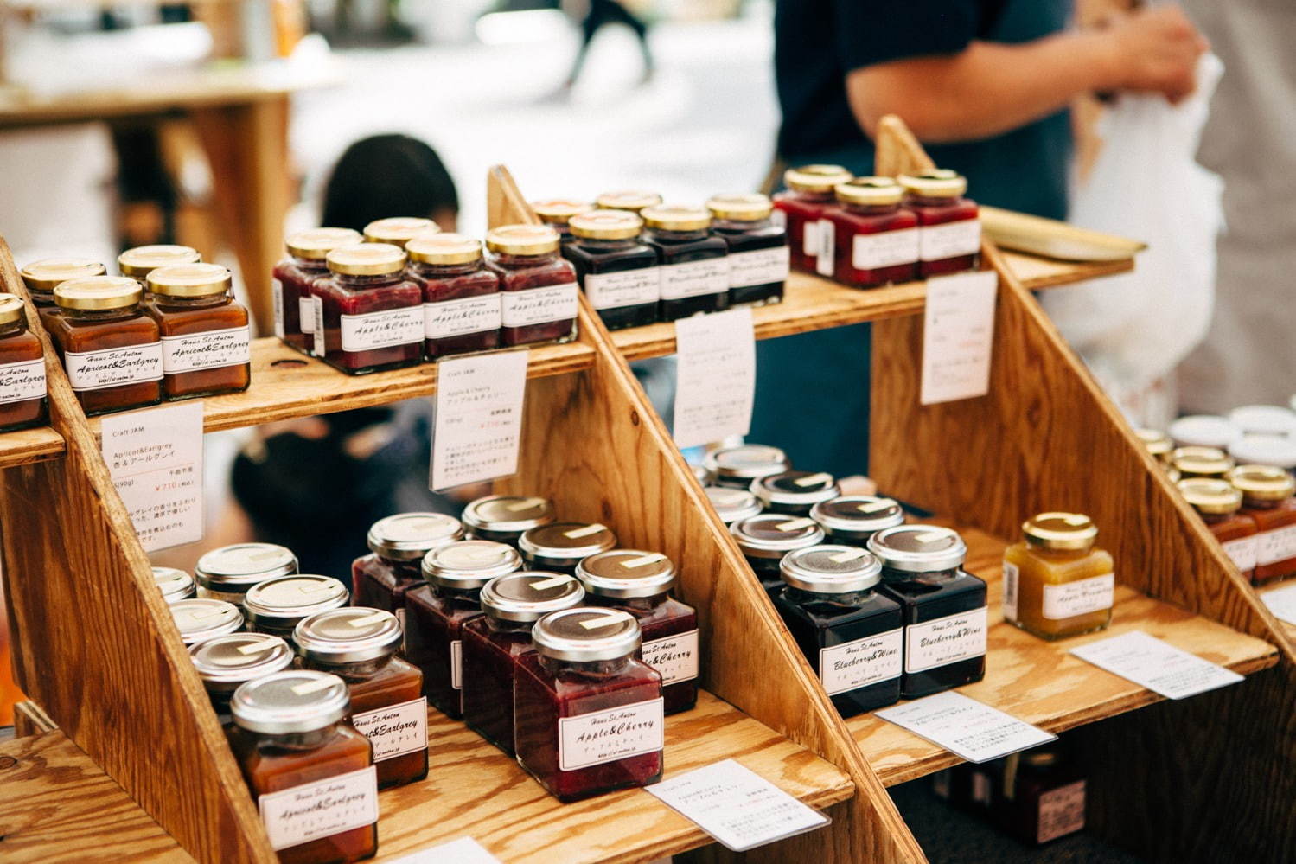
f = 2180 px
<question>Measure the width of the yellow jam jar at [1057, 578] from the image. Reply in plain English.</question>
<answer>A grasp on the yellow jam jar at [1057, 578] requires a jaw opening of about 0.063 meters.</answer>
<question>Identify the one closer to the camera: the yellow jam jar at [1057, 578] or the white price card at [737, 806]. Reply in plain English.</question>
<answer>When the yellow jam jar at [1057, 578] and the white price card at [737, 806] are compared by distance to the camera, the closer is the white price card.</answer>
<question>How long is the white jar label at [321, 809], as best you can tell? Reply in plain English.</question>
<answer>Judging from the image, the white jar label at [321, 809] is about 0.052 meters long.</answer>
<question>what's the real distance the yellow jam jar at [1057, 578] to the white jar label at [321, 809]
Reply in plain English.</question>
<answer>The yellow jam jar at [1057, 578] and the white jar label at [321, 809] are 0.461 meters apart.</answer>
<question>How long is it, the white price card at [737, 806]? Reply in plain English.</question>
<answer>Measured end to end, the white price card at [737, 806] is approximately 0.086 meters.</answer>
